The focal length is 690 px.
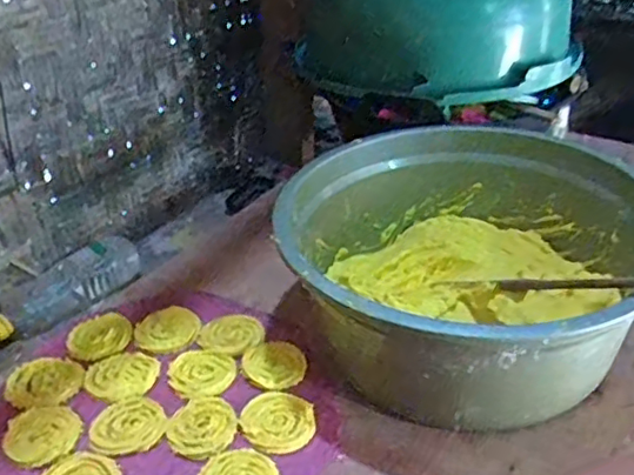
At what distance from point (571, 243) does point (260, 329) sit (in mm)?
415

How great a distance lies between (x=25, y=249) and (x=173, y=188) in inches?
11.51

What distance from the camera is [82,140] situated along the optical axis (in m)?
1.06

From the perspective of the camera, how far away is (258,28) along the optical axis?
1315 mm

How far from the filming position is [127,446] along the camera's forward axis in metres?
0.70

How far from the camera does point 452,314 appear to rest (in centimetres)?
75.8

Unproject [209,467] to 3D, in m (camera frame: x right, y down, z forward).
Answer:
(-0.104, 0.224, 0.673)

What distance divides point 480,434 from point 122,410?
37.6 centimetres

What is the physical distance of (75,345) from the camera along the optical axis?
0.83 meters

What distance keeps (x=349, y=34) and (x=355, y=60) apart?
46 millimetres

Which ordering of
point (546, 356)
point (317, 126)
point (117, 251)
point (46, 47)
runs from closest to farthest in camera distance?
1. point (546, 356)
2. point (46, 47)
3. point (117, 251)
4. point (317, 126)

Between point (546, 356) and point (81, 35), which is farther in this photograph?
point (81, 35)

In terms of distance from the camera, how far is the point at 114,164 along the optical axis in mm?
1127

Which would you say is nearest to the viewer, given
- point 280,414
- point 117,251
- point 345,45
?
point 280,414

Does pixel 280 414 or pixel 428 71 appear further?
pixel 428 71

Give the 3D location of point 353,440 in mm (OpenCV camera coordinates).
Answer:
(38, 208, 705)

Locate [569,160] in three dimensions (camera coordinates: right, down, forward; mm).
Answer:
(322, -98, 865)

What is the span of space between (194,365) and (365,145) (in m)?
0.34

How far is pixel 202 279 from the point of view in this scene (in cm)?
101.3

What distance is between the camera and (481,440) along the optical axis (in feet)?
2.26

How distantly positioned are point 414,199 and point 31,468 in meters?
0.57

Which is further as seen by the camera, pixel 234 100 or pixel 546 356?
pixel 234 100

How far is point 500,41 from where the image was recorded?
977 mm
